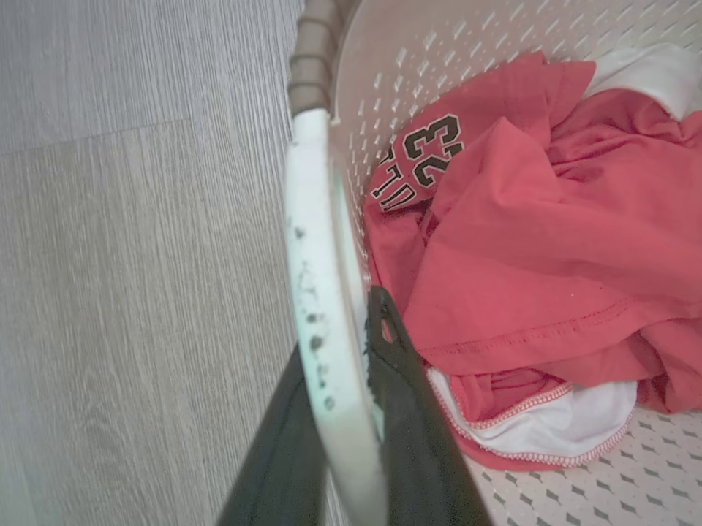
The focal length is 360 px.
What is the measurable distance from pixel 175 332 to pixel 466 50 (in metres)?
0.28

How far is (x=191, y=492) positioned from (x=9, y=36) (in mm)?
417

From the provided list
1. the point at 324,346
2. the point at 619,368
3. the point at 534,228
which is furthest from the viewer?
the point at 619,368

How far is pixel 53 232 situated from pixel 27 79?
5.37 inches

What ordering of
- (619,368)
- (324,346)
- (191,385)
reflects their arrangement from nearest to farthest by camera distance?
(324,346) < (619,368) < (191,385)

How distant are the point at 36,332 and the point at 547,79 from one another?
1.314 ft

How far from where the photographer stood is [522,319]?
0.508 feet

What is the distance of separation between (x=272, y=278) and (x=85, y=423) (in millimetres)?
189

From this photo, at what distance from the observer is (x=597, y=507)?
0.495 ft

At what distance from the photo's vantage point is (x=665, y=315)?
0.488ft

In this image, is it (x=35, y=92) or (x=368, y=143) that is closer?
(x=368, y=143)

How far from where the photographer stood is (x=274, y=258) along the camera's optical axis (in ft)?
0.96

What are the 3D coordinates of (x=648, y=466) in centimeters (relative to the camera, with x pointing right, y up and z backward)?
(14.4, -9.9, -16.4)

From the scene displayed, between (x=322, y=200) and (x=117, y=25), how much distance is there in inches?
13.84

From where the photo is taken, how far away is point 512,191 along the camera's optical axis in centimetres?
14.0

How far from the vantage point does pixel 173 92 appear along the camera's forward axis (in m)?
0.29

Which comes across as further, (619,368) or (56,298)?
(56,298)

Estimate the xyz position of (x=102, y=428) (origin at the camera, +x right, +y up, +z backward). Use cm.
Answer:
(-19.9, -13.2, -28.9)

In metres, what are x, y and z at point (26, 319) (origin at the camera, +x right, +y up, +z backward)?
(-0.264, -0.046, -0.291)

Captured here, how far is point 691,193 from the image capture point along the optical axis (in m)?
0.16

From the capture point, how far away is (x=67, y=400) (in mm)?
290

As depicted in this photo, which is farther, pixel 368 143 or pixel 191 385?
pixel 191 385

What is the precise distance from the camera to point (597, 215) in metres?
0.14
